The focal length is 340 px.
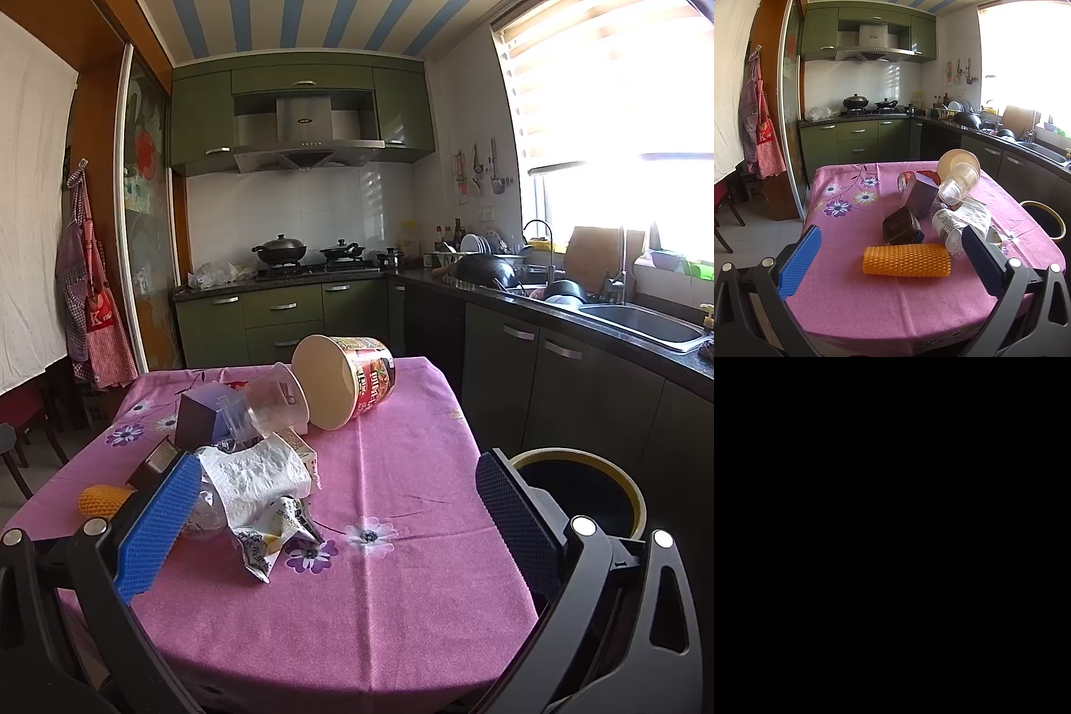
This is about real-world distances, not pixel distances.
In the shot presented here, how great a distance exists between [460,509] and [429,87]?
8.533 ft

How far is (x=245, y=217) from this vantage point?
2.160 m

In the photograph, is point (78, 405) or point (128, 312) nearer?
point (128, 312)

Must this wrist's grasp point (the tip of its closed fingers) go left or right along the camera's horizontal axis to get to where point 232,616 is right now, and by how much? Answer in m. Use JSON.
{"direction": "left", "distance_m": 0.084}

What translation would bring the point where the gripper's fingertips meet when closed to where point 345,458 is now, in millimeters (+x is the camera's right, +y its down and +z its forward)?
(-4, 85, 274)

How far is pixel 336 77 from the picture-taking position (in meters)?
1.677

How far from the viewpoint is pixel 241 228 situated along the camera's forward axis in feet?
7.138

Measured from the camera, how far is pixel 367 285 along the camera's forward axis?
1.978 m

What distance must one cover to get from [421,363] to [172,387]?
501mm

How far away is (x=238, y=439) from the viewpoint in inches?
13.55

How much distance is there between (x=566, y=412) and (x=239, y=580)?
0.812 m

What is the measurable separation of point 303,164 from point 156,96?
111.3 centimetres

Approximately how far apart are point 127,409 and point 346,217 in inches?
84.04

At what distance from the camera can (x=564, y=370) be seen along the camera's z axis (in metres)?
0.737

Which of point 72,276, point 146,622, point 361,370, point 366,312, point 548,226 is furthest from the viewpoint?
point 366,312

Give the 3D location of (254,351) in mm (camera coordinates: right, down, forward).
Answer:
(-604, -35, 1934)

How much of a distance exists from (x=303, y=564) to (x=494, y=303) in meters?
0.963

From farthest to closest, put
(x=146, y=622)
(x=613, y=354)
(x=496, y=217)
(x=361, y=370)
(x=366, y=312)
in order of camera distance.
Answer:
(x=366, y=312) > (x=496, y=217) > (x=613, y=354) > (x=361, y=370) > (x=146, y=622)

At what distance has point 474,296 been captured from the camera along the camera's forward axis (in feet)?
3.668

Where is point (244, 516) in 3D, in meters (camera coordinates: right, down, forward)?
(-0.093, 0.134, 0.251)

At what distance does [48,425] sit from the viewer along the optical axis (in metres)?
1.220

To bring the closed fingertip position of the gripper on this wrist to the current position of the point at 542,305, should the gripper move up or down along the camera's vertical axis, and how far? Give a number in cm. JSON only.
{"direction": "up", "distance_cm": 18.6}

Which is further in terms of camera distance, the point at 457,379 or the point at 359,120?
the point at 359,120

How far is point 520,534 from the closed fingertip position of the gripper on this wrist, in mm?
76

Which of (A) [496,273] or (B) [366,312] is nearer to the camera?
(A) [496,273]

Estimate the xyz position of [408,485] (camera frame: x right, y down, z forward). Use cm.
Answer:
(5.7, 13.8, 34.9)

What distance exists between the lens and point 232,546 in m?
0.264
